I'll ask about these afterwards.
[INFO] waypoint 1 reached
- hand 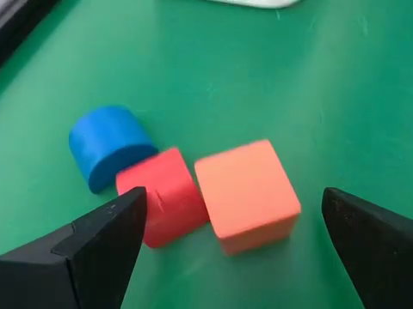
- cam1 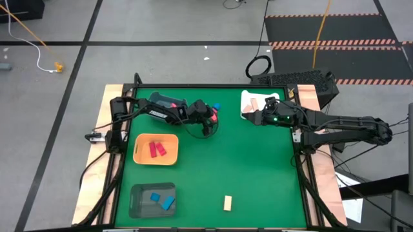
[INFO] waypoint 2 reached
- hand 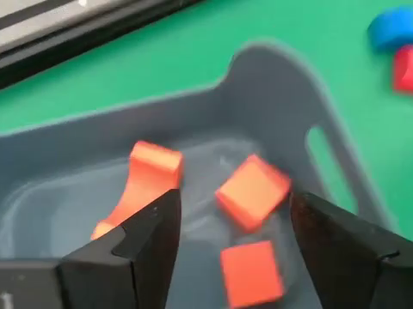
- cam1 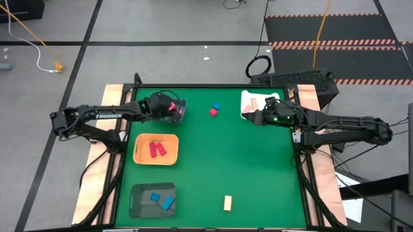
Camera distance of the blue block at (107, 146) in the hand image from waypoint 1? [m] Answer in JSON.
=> {"result_m": 0.120}
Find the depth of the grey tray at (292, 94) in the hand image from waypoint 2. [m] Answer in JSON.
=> {"result_m": 0.140}
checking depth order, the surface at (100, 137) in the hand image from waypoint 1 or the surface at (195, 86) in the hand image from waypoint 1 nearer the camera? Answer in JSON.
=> {"result": "surface at (100, 137) in the hand image from waypoint 1"}
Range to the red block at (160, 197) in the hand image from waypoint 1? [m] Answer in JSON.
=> {"result_m": 0.104}
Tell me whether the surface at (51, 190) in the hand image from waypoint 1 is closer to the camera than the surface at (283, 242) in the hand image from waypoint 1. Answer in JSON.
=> {"result": false}
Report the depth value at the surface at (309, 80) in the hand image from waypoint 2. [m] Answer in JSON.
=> {"result_m": 0.127}
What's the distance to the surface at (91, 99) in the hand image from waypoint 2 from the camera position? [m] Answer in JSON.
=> {"result_m": 0.202}
